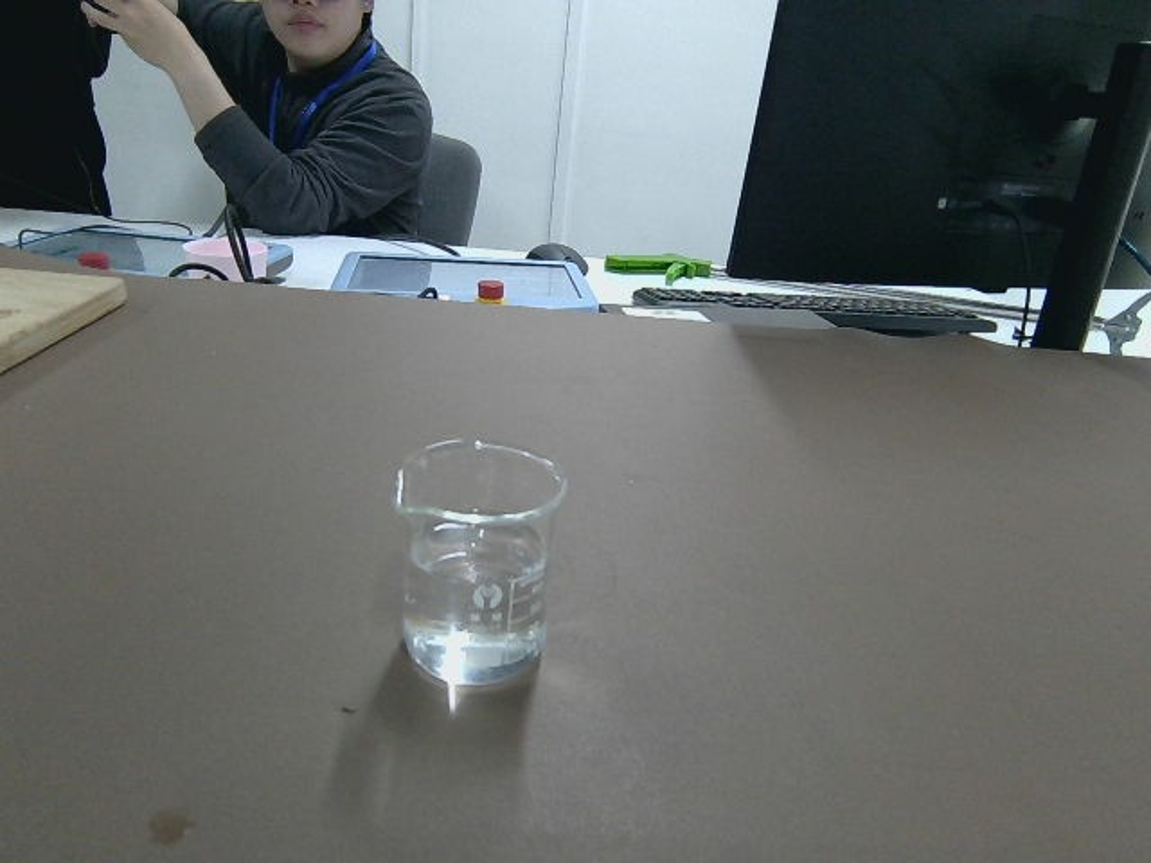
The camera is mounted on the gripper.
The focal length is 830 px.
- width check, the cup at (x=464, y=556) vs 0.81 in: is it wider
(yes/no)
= Yes
